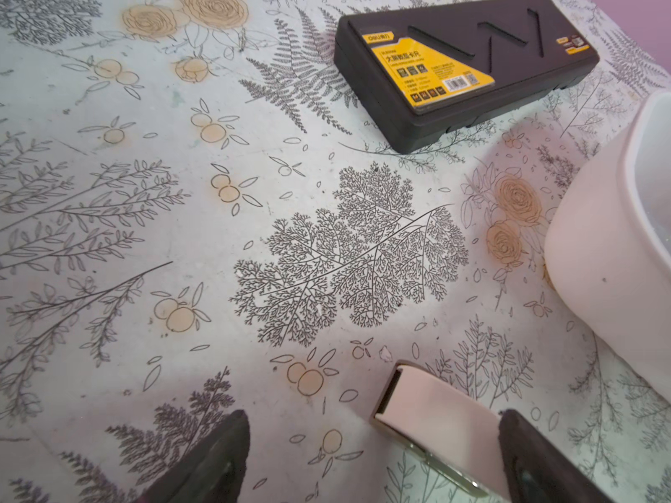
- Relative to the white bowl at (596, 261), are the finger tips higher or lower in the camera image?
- lower
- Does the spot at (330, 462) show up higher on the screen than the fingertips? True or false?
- false
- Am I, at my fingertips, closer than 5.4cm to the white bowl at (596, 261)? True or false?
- false
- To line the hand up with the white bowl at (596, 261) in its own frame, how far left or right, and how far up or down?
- right by 10.9cm, up by 2.7cm
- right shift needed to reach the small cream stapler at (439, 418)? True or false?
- true
